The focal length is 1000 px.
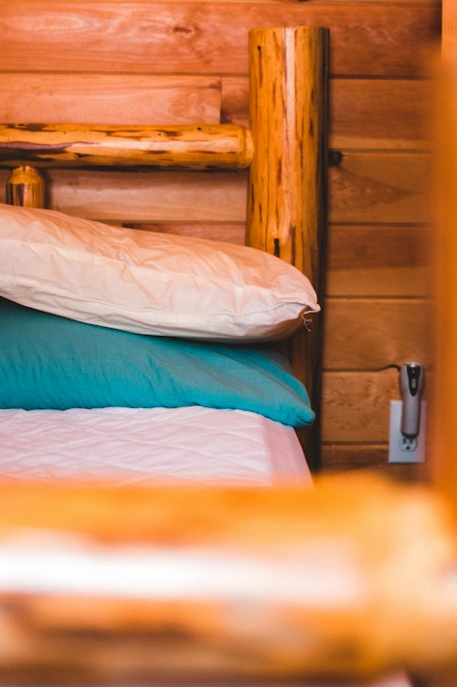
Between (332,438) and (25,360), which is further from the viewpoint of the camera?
(332,438)

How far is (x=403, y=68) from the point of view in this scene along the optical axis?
204 cm

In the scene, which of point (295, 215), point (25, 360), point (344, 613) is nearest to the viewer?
point (344, 613)

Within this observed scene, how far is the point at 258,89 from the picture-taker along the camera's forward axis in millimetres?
1920

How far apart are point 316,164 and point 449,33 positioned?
1.19 ft

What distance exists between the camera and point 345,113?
6.77ft

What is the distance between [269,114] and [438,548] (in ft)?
5.22

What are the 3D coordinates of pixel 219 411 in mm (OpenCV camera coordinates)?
(-12, 96, 1475)

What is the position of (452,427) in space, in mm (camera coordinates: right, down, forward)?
(101, 37, 450)

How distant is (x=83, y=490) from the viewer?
45 centimetres

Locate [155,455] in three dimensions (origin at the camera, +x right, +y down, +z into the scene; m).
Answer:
(-0.09, 0.13, 1.23)

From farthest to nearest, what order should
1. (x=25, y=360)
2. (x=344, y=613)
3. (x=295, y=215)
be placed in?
1. (x=295, y=215)
2. (x=25, y=360)
3. (x=344, y=613)

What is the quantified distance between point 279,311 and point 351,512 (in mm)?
1142

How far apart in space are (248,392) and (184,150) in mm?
638

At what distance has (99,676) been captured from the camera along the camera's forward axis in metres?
0.41

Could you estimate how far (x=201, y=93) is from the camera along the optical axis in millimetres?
2052

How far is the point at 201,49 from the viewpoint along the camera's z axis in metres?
2.04

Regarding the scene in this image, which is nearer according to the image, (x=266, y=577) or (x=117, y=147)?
(x=266, y=577)

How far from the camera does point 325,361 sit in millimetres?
2140

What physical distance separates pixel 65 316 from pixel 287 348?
0.54 meters

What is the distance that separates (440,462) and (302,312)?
44.0 inches

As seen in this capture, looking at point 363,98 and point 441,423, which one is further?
point 363,98

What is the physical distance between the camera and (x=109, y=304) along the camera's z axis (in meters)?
1.55
